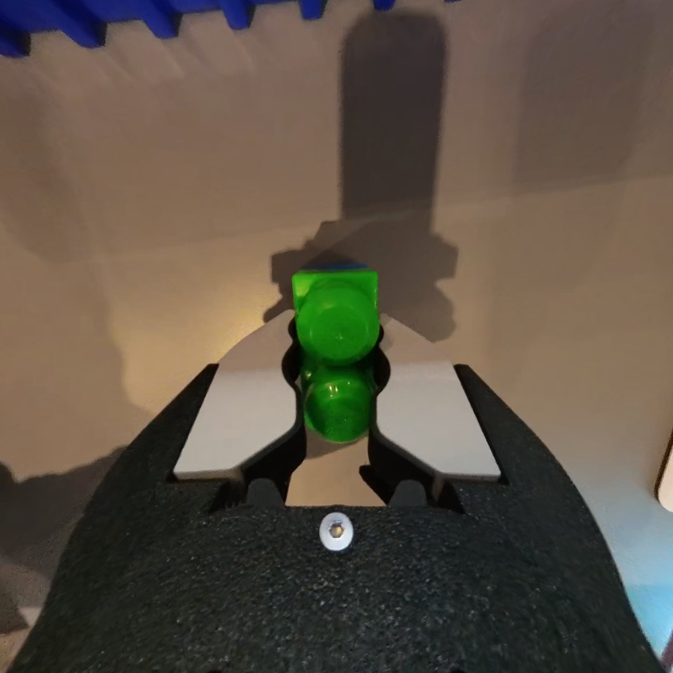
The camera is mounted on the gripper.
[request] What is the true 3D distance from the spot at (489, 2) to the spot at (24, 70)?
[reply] It's about 20.9 cm.
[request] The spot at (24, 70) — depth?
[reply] 12.4 cm.
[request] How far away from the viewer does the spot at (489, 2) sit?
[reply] The camera is 12.8 cm from the spot at (489, 2).
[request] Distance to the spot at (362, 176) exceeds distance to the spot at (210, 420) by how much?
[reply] Something like 7.3 cm.
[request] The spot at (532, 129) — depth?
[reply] It's about 14.5 cm away.
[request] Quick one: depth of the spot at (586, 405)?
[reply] Looks like 19.9 cm.
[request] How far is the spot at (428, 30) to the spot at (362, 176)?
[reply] Straight line: 6.6 cm.
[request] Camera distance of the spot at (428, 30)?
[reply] Roughly 13.0 cm.
